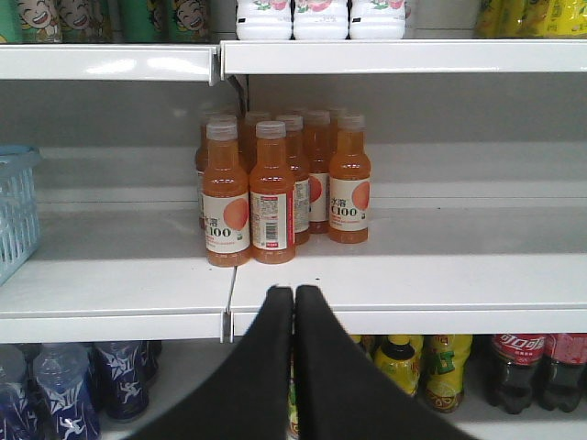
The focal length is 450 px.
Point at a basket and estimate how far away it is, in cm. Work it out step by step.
Pixel: (19, 219)
Endpoints: (20, 146), (20, 266)
Size in pixels = 266 - 146 = 120 px
Actual size ≈ 17.1 cm
Depth = focal length × actual size / size in pixels = 450 × 17.1 / 120 = 64.1 cm
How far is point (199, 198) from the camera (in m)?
0.74
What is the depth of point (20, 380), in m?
0.65
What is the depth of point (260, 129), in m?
0.60
